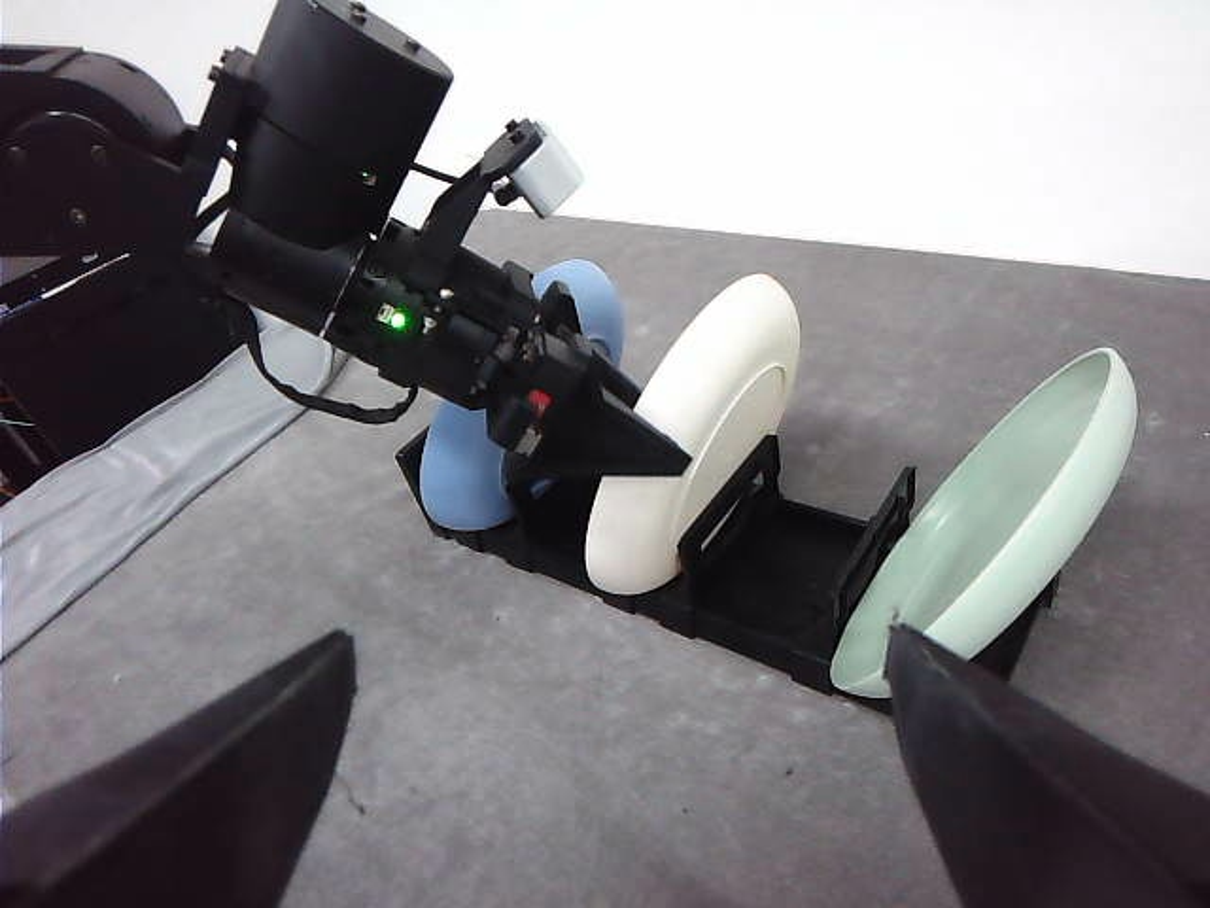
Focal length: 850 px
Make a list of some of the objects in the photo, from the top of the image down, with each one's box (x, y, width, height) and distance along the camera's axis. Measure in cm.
blue plate: [420, 259, 204, 273]; 51.7 cm
white plate: [584, 274, 216, 320]; 43.2 cm
white plate: [830, 348, 306, 350]; 45.6 cm

